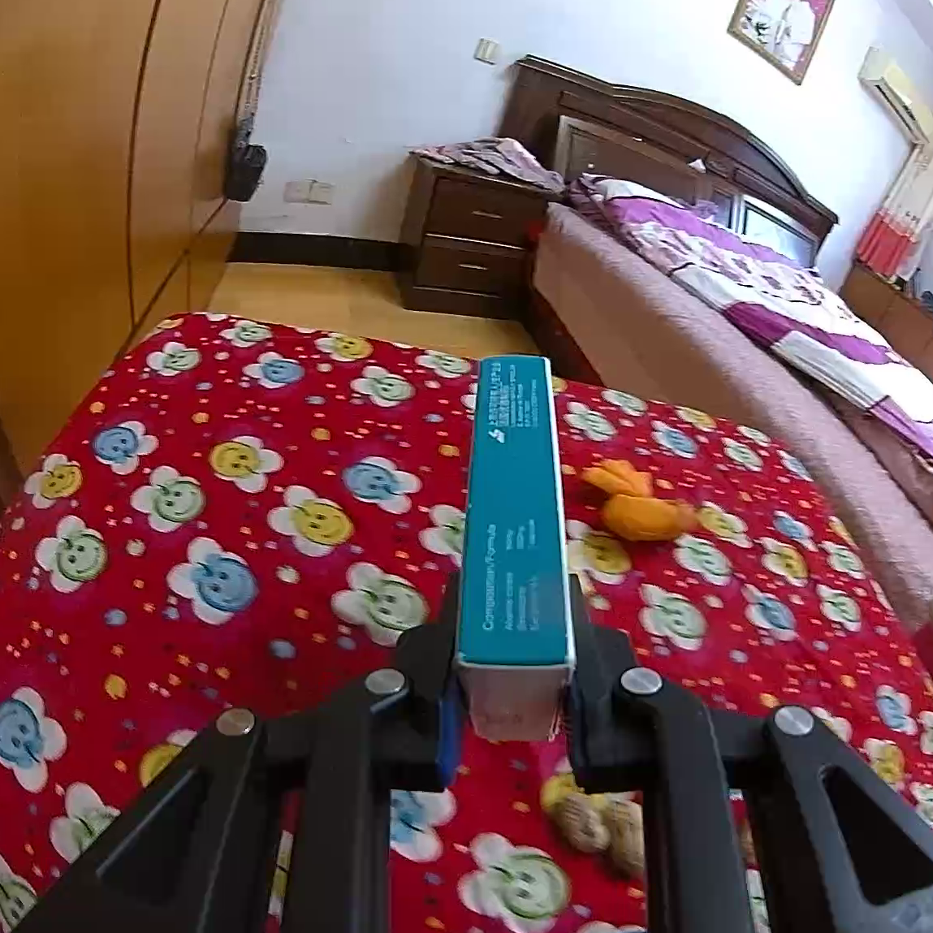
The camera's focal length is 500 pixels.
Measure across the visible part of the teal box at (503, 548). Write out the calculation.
Real size ~ 1.8 cm
Edges: (464, 548), (564, 548)
Apparent size = 564 - 464 = 100 px
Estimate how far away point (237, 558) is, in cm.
18.7
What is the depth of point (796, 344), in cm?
101.4
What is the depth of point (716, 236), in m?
1.641
